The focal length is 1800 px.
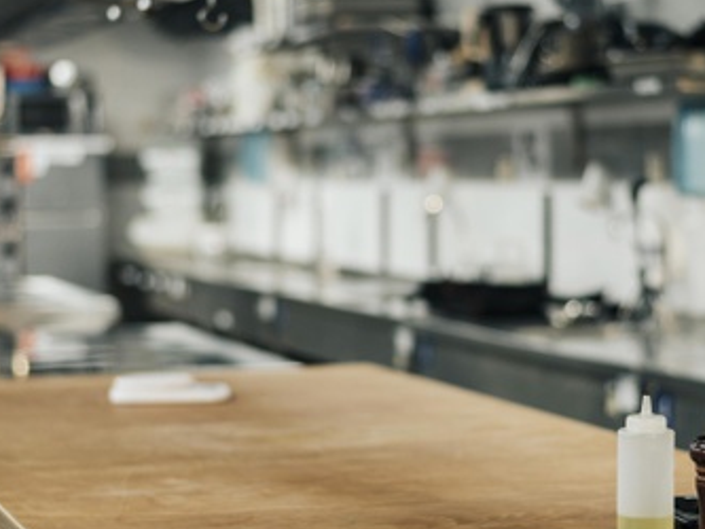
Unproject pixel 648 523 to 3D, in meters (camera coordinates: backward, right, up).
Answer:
(-2.04, 0.34, -0.30)

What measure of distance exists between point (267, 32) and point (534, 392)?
3.45 m

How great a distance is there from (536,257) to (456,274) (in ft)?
1.81

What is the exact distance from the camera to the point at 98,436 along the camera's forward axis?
10.9 feet

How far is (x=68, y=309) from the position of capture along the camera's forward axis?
6782 mm

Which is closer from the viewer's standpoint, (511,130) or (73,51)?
(511,130)

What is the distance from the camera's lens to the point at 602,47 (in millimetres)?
5935

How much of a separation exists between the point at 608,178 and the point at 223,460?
12.1 feet

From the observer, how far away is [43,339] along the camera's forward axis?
18.7 feet

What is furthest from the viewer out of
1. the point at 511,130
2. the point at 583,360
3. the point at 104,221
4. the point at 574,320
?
the point at 104,221

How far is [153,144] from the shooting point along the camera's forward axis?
37.7ft

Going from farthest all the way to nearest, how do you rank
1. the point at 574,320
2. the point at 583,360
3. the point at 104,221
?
the point at 104,221 > the point at 574,320 > the point at 583,360

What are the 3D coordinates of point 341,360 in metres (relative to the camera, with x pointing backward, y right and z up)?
(-7.01, -0.04, -0.38)

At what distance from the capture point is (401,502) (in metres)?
2.60

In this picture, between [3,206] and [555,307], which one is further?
[3,206]

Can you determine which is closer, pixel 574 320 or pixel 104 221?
pixel 574 320

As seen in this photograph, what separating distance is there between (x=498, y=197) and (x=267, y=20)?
1565mm

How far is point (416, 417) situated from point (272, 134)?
22.3 feet

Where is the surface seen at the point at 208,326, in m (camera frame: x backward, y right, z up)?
(-9.17, -0.73, -0.32)

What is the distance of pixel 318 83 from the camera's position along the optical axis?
8.76m

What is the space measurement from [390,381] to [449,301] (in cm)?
212

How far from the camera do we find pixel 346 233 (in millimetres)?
9368

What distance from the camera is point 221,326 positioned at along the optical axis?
891 cm
